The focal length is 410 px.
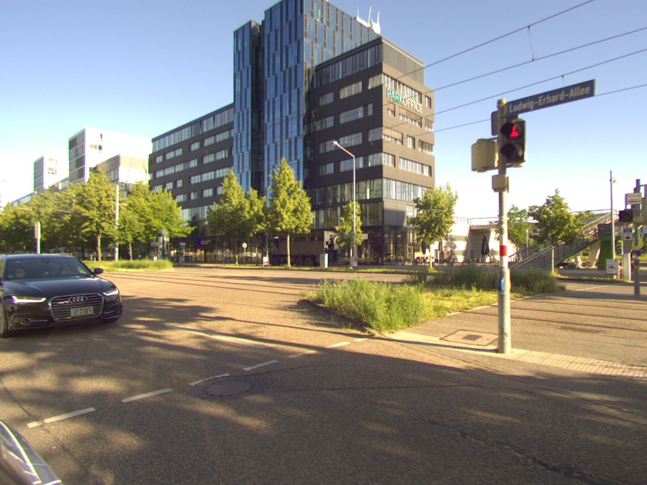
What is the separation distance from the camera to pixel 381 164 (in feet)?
191

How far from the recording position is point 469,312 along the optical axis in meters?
9.11

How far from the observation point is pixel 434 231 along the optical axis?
32299mm

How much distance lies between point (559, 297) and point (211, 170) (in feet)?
249

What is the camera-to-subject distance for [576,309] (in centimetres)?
943

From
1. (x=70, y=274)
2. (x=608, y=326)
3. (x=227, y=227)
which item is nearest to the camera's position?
(x=608, y=326)

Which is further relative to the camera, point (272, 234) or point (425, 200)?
point (272, 234)

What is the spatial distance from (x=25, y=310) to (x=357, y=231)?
31.0 metres

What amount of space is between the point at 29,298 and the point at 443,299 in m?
9.34

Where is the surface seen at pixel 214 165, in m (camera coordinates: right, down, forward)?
(-20.71, -14.37, 80.12)

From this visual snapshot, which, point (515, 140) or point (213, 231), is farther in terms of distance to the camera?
point (213, 231)

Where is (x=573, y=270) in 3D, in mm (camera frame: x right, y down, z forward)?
(23126, 2489, 37006)

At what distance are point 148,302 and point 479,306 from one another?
9.54 metres

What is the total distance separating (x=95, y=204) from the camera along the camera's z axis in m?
47.7

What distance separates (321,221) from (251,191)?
12.6 meters

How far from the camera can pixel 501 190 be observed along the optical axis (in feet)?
18.4

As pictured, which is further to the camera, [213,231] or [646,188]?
[213,231]

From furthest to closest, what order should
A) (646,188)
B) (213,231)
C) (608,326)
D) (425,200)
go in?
(213,231), (425,200), (646,188), (608,326)

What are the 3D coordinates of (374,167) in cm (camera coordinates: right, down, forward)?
(665, -935, 5268)

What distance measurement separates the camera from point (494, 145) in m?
5.79

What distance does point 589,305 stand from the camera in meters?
10.1

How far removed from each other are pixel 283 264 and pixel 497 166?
43.5m

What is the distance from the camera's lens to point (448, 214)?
98.5 ft
